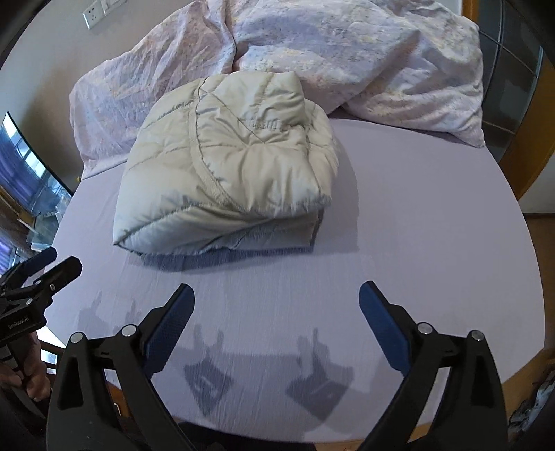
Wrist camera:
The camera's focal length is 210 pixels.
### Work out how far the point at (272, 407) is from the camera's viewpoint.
~17.3 cm

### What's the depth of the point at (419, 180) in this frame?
~29.6 cm

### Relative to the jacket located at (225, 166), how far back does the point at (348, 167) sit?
~13.1 cm

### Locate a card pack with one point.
not in the image

